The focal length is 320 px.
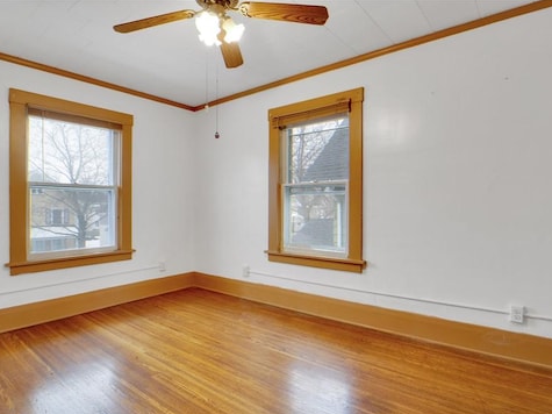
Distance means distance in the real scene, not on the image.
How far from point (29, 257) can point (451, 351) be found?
3.82 m

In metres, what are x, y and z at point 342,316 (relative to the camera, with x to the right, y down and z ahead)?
(0.64, 1.08, 3.23)

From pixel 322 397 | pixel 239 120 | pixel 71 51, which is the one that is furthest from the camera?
pixel 239 120

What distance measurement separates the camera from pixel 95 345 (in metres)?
2.52

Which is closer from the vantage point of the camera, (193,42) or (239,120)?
(193,42)

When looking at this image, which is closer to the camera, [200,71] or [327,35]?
[327,35]

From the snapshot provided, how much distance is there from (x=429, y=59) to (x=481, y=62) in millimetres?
381

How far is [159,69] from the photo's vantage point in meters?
3.23

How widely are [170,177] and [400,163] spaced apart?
112 inches

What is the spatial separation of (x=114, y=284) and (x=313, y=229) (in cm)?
238

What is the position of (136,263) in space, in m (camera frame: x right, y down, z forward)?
(-1.73, 0.70, 3.85)

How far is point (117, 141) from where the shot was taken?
3.72m

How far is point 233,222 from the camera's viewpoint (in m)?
4.14

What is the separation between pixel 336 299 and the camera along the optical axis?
3278 mm

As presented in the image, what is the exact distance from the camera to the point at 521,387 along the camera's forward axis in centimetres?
213

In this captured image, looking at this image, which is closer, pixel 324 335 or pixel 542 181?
pixel 542 181

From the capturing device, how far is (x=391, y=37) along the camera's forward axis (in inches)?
111

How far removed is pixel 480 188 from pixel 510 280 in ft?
2.32

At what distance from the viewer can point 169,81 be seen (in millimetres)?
3563

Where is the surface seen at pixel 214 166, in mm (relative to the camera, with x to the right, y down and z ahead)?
(-850, -546, 4334)

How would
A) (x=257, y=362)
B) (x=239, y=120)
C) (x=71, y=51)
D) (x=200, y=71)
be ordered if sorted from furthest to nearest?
1. (x=239, y=120)
2. (x=200, y=71)
3. (x=71, y=51)
4. (x=257, y=362)

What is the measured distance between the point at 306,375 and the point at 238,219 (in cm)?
224

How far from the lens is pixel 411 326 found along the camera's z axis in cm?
287
